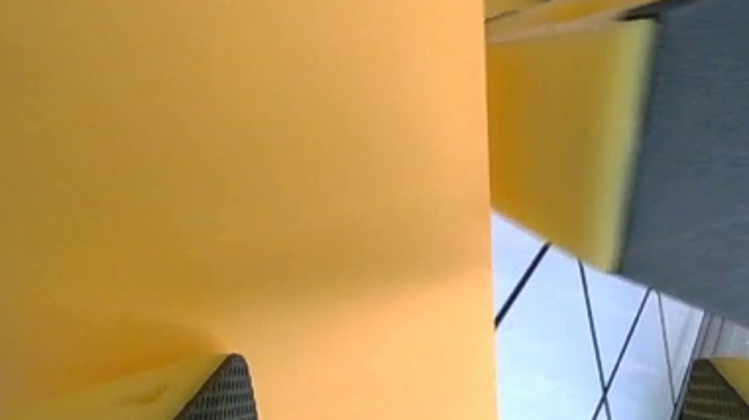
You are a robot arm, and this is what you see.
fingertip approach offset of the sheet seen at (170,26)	0.8 cm
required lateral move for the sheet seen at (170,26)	left
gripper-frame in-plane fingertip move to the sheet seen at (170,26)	3.2 cm to the left, then 4.4 cm up
